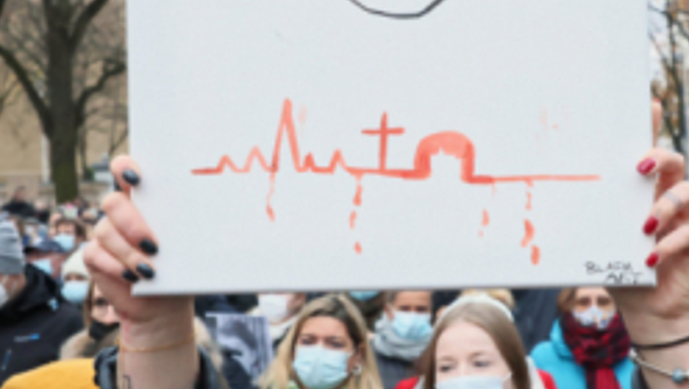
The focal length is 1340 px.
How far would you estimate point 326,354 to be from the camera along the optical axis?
5331mm

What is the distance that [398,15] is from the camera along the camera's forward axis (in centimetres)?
197

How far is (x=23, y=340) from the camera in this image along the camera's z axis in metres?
6.91

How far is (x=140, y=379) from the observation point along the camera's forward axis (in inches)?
78.5

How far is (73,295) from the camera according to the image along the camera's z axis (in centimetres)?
851

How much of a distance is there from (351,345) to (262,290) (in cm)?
354

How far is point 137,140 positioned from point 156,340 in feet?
0.97

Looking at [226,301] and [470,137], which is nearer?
[470,137]

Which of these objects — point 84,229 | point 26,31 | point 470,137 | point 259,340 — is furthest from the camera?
point 26,31

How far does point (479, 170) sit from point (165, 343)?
0.52 meters

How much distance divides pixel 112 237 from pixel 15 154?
75998 millimetres

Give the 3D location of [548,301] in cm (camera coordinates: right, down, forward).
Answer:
(117, 61, 762)

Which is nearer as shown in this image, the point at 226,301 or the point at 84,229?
the point at 226,301

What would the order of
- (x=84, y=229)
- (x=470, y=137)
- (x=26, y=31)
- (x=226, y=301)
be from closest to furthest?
(x=470, y=137), (x=226, y=301), (x=84, y=229), (x=26, y=31)

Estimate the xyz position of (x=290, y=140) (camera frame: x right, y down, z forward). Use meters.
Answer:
(-0.08, -0.08, 1.96)

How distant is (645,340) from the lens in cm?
189

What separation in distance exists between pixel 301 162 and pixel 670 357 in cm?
60

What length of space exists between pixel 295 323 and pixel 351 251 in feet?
12.2

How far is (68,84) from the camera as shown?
31782 mm

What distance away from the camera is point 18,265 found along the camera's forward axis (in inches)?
280

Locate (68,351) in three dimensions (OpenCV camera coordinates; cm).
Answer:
(-117, 66, 579)

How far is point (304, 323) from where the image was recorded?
217 inches
